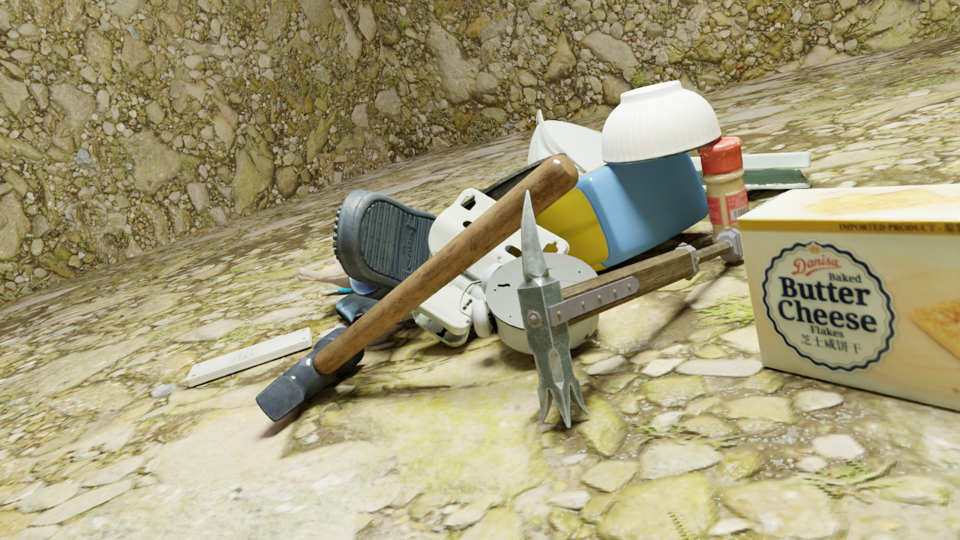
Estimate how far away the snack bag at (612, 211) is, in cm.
79.6
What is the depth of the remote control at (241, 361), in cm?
76.8
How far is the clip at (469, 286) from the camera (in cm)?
66.7
